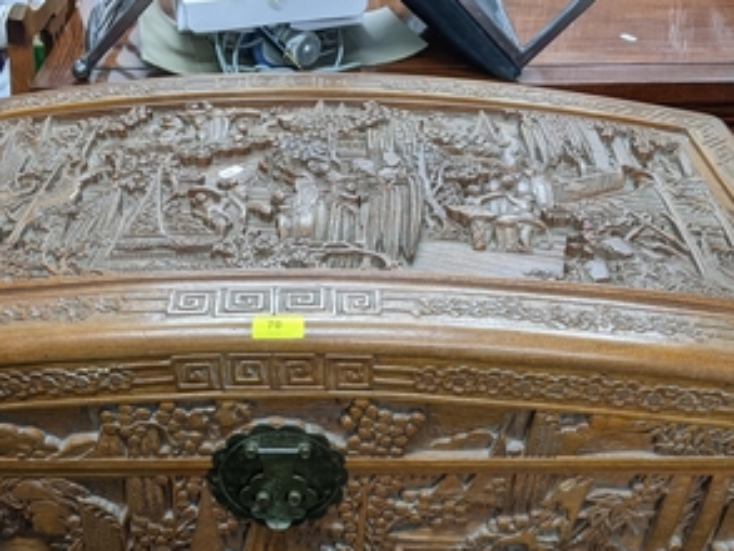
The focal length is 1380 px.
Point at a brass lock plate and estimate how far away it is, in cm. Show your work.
Position in the image: (276, 474)
Endpoints: (209, 474), (346, 477)
Span in the image = √((346 - 209)² + (477 - 474)²) = 137 px
True span ≈ 11.6 cm
Depth = focal length · true span / span in the image = 1380 · 11.6 / 137 = 116.8 cm
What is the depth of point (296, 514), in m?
1.170
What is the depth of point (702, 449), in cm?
115.0
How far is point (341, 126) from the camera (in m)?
1.370
